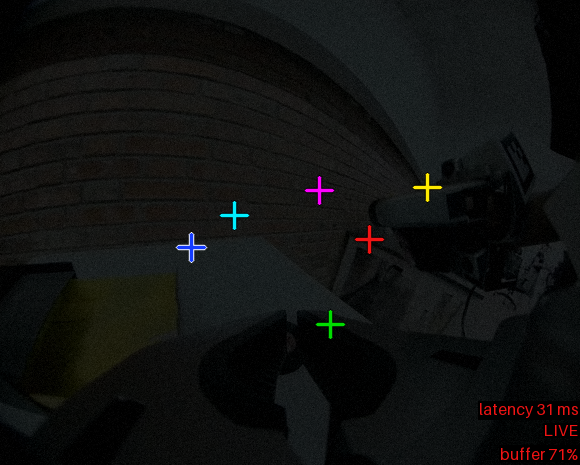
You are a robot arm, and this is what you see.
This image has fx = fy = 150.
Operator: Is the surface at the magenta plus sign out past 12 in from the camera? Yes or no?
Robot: yes
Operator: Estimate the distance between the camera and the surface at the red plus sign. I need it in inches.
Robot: 31.9
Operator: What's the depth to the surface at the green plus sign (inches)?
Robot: 2.5
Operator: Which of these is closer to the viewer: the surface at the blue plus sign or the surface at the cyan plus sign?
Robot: surface at the blue plus sign
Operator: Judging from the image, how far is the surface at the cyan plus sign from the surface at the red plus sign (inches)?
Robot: 28.3
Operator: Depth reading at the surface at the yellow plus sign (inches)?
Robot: 69.4
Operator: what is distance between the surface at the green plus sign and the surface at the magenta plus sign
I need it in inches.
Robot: 25.9
